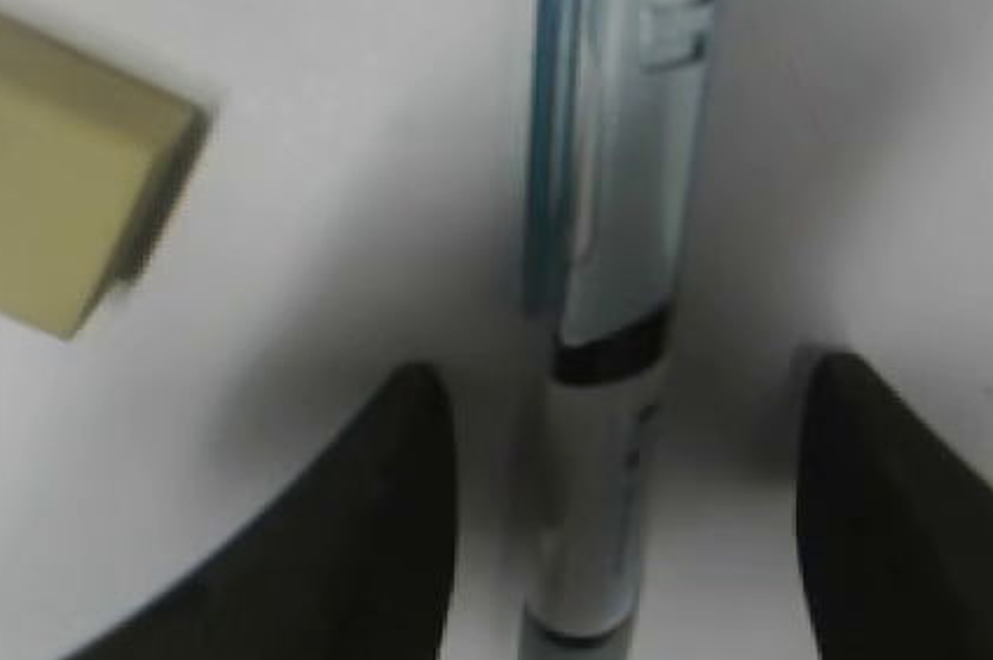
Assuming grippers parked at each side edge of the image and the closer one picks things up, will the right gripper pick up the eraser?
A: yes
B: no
B

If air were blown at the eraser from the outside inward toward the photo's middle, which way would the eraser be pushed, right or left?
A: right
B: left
A

